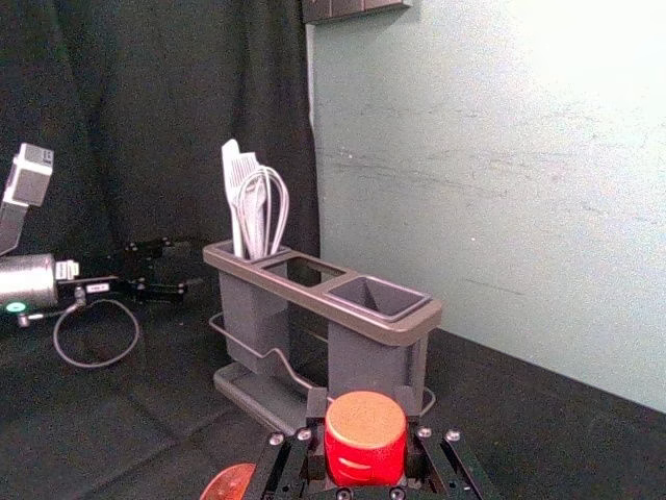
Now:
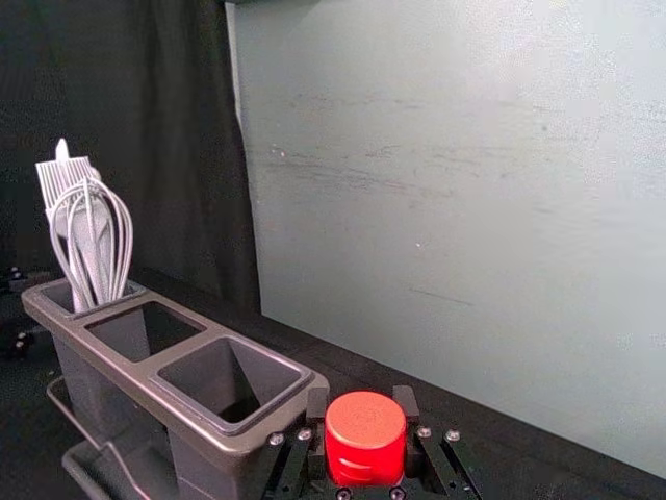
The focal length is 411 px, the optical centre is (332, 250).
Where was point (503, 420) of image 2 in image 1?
[552, 374]
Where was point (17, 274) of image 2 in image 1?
[167, 242]
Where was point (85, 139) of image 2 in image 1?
[187, 140]
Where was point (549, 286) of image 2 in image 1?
[595, 277]
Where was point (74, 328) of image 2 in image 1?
[255, 269]
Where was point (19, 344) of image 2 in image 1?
[180, 291]
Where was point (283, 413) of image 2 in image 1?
[418, 314]
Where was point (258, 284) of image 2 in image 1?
hidden
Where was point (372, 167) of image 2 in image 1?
[433, 168]
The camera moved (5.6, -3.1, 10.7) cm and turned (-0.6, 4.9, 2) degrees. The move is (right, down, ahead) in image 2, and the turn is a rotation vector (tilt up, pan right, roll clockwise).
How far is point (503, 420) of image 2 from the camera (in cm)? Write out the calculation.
Match in image 1: (552, 374)
Lens distortion: small
Corrected for the turn = (552, 374) rotated by (0.6, -4.9, -2) degrees = (512, 358)
Disparity in y = 358 - 420 = -62 px
Pixels from centre = 358 - 250 = 108 px
Depth = (focal length * move down - pixels from centre * move ahead) / disparity = (411 * (-3.1) - 108 * 10.7) / (-62) = (-1274.1 - 1155.6) / (-62) = -2429.7 / (-62) = 39.2 cm
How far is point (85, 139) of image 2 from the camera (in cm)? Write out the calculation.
Match in image 1: (187, 140)
Lens distortion: small
Corrected for the turn = (187, 140) rotated by (0.6, -4.9, -2) degrees = (142, 137)
Disparity in x = 142 - 85 = 57 px
Pixels from centre = 142 - 332 = -190 px
Depth = (focal length * move right - pixels from centre * move ahead) / disparity = (411 * 5.6 - (-190) * 10.7) / 57 = (2301.6 - (-2033)) / 57 = 4334.6 / 57 = 76.0 cm
